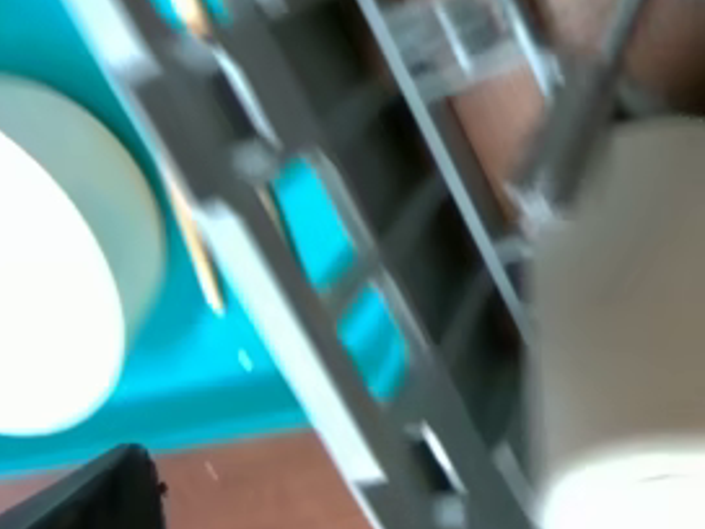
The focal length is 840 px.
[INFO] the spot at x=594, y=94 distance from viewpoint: 191 mm
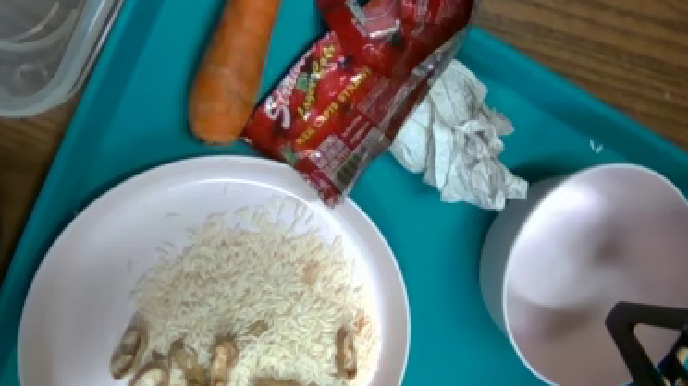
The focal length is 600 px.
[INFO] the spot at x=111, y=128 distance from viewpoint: 274 mm
